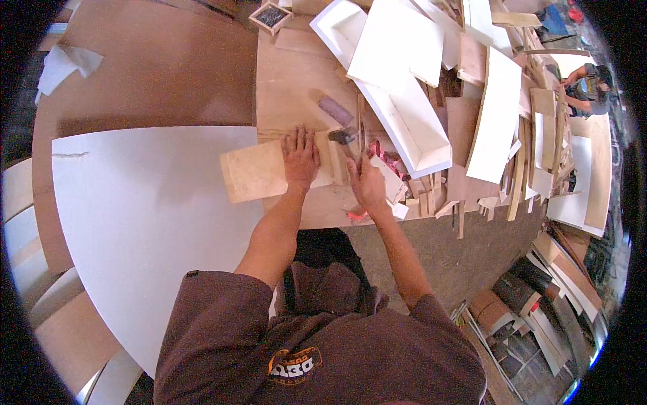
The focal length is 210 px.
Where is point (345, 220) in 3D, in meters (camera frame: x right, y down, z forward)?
(0.075, 0.078, 0.625)

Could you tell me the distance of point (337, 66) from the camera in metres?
0.530

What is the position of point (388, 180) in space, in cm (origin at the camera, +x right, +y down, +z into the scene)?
(19.9, -4.2, 59.4)

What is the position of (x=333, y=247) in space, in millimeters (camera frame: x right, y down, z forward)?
(36, 145, 568)

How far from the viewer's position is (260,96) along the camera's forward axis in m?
0.538

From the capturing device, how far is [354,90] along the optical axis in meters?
0.553

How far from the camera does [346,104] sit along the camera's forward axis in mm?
558

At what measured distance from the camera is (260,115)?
0.549 m

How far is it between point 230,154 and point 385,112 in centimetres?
43.7

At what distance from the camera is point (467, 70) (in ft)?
1.332

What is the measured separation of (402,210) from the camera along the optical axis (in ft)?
2.053

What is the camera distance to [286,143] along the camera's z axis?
542 mm

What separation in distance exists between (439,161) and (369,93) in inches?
9.80

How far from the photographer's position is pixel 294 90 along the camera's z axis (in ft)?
1.771
